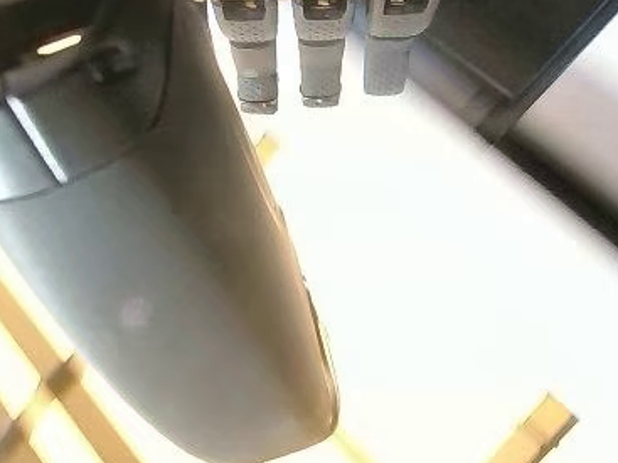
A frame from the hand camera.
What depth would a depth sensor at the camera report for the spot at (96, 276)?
7.0 cm
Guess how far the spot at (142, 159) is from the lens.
6.3 cm
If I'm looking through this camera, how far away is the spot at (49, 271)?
7.0 cm
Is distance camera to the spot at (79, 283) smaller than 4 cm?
no
